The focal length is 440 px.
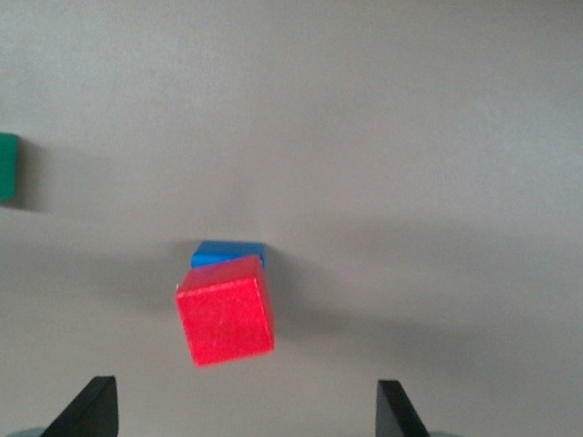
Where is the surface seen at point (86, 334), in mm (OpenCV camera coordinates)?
(-170, 96, 359)

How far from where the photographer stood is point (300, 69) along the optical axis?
1.076 ft

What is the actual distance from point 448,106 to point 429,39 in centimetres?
5.1

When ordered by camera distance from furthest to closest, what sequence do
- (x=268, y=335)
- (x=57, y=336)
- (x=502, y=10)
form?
(x=57, y=336) > (x=502, y=10) > (x=268, y=335)

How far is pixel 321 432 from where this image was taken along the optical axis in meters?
0.378

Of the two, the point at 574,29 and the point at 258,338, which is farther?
the point at 574,29

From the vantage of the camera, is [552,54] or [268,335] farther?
[552,54]

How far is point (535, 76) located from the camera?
1.092 feet

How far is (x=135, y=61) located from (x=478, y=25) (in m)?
0.252

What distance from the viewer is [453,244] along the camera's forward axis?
0.353 meters

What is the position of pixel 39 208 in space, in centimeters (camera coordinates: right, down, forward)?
(-19.8, -0.8, 34.1)

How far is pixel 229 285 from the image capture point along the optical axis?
25.8 cm

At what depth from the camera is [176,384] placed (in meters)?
0.368

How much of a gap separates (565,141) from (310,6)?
0.713ft

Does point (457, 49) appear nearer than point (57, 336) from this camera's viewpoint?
Yes

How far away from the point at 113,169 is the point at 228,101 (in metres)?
0.102

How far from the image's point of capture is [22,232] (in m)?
0.343

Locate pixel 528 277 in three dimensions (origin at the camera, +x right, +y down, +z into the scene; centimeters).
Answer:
(19.1, 4.8, 35.8)

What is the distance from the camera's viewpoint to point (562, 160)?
34.4cm

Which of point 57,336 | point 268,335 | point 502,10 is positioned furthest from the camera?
point 57,336

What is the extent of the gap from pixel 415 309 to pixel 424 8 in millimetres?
229

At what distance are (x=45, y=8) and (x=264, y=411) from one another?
0.357 meters

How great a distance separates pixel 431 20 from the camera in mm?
325
